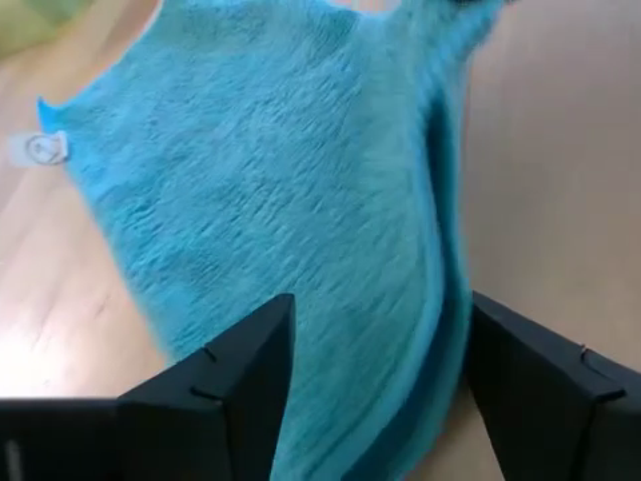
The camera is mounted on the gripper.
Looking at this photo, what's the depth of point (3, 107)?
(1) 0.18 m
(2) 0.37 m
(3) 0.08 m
2
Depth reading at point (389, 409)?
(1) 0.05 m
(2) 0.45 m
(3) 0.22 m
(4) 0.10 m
4
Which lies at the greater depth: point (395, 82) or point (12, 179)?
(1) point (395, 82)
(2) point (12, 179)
2
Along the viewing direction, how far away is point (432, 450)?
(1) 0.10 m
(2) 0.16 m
1
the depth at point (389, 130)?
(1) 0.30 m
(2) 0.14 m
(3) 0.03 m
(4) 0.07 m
2
